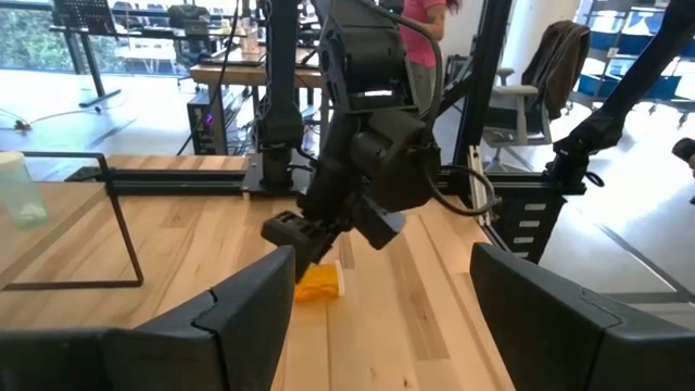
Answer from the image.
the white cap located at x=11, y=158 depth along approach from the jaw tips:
175 millimeters
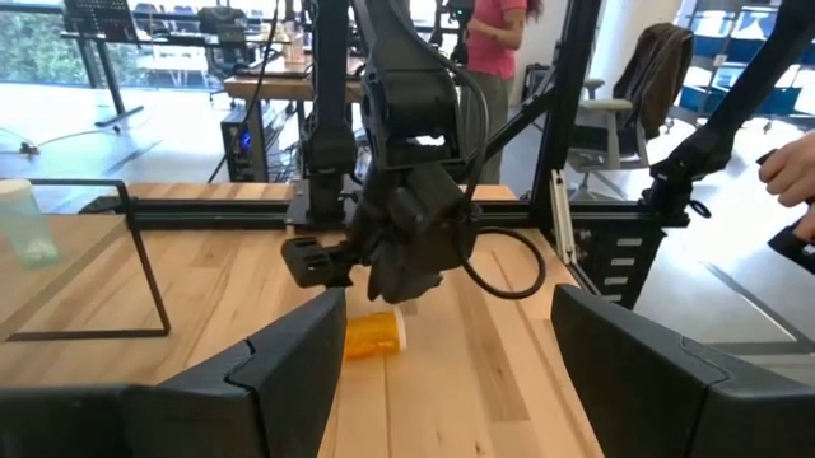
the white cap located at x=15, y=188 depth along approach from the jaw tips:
173 millimeters
